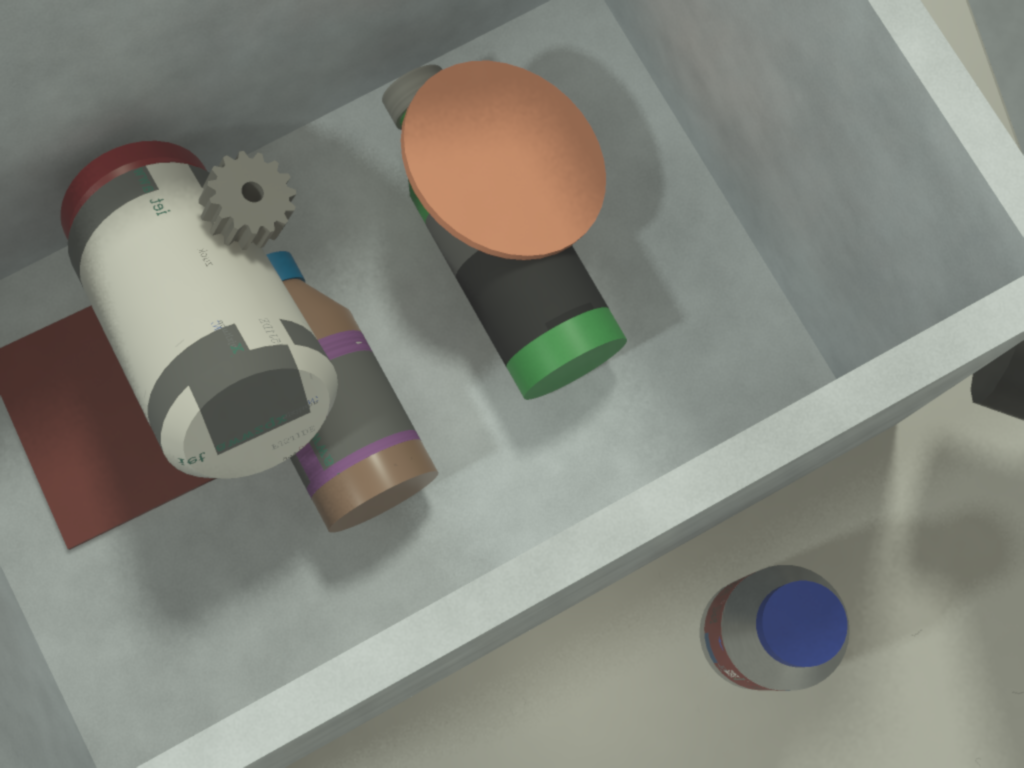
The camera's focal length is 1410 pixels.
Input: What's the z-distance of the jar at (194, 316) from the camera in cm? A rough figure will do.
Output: Close to 50 centimetres.
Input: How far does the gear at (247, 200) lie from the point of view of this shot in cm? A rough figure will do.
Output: Estimated at 53 centimetres.
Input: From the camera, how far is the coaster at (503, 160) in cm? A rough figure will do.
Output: That's 58 centimetres.
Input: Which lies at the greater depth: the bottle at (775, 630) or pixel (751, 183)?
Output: Pixel (751, 183), it's more distant.
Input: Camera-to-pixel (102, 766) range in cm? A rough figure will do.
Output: Close to 58 centimetres.
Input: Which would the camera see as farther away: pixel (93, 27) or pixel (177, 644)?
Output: I think pixel (177, 644).
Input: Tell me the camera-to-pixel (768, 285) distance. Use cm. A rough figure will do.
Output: Depth: 62 centimetres.
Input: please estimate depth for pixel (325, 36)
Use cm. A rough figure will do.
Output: It's roughly 57 centimetres from the lens.
